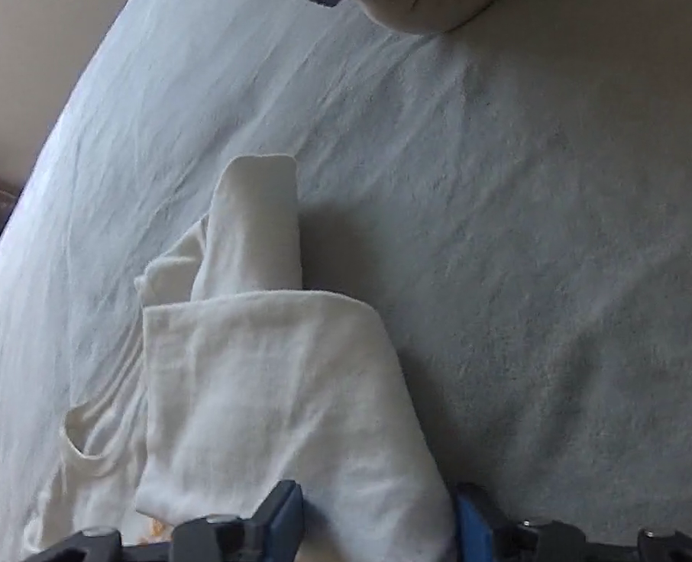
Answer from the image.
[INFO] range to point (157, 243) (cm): 39.5
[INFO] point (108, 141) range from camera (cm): 66.0
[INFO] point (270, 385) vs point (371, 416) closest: point (371, 416)
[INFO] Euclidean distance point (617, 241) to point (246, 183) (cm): 15.0
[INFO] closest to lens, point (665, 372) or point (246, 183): point (665, 372)
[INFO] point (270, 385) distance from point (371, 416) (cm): 4.1
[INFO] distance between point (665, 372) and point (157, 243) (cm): 35.1
